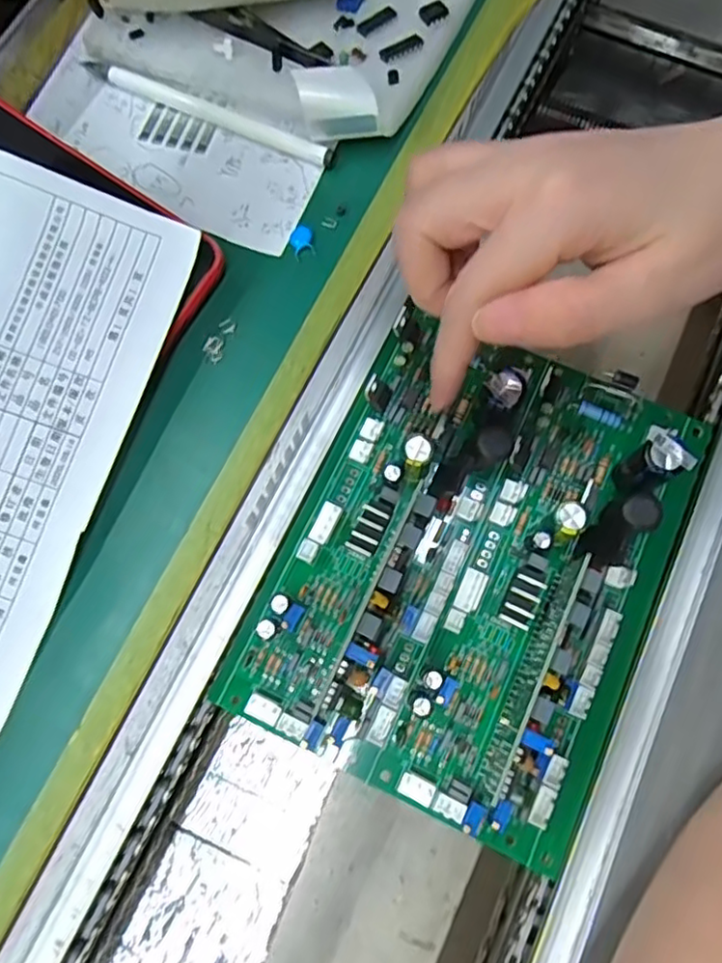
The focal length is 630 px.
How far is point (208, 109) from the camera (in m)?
0.28
